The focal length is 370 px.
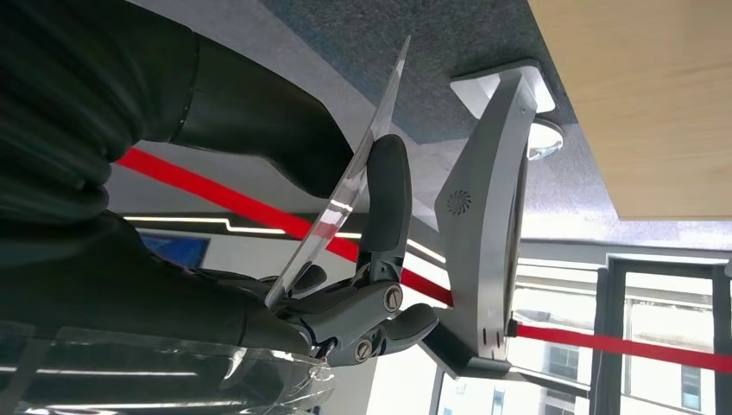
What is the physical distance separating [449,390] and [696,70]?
3.764 meters

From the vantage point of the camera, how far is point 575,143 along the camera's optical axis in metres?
1.672

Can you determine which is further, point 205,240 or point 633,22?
point 205,240

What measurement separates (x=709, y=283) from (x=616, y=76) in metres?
3.442

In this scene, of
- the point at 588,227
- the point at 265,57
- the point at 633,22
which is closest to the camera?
the point at 633,22

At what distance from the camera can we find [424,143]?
6.574 ft

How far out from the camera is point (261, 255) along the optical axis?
170.32 inches

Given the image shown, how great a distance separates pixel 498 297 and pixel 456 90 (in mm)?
806

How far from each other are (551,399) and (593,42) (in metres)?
3.457

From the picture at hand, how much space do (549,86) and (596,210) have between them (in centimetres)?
127.5

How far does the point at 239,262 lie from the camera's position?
4543mm

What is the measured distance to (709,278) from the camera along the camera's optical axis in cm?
271.1

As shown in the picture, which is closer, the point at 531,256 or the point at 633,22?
the point at 633,22

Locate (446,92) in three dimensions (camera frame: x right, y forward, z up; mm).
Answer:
(336, 1535, 497)

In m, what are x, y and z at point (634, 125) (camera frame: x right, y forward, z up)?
(0.225, 0.308, 0.072)

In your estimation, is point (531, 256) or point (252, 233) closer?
point (531, 256)

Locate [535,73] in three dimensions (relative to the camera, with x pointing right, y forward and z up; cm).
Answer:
(58.5, 127.0, 47.9)

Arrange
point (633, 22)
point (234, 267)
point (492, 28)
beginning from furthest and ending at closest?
point (234, 267) → point (492, 28) → point (633, 22)

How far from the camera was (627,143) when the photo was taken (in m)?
0.334

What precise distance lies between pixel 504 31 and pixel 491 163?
419 mm

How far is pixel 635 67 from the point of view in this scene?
25.1 centimetres

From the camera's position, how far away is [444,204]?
128.9cm

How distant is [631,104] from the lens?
0.285 m
